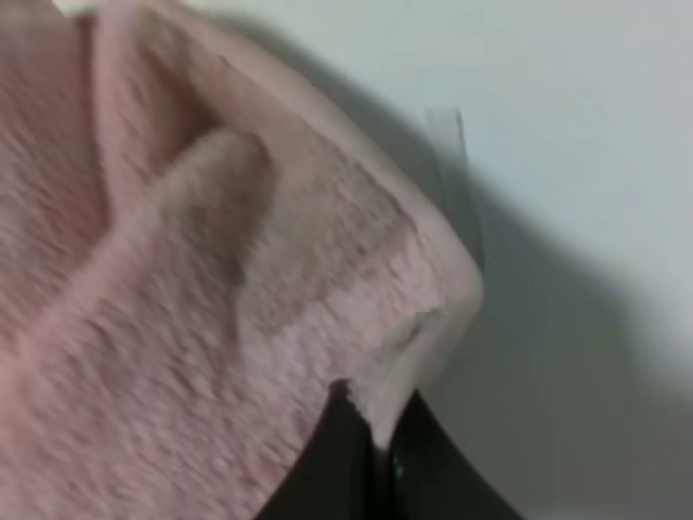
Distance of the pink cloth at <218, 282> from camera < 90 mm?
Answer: No.
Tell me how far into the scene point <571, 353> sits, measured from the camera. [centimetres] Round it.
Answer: 16
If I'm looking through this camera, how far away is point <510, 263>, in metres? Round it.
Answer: 0.16
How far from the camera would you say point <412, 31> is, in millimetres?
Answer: 166
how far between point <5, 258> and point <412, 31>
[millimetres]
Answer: 110
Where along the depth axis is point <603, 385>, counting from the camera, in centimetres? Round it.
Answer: 16
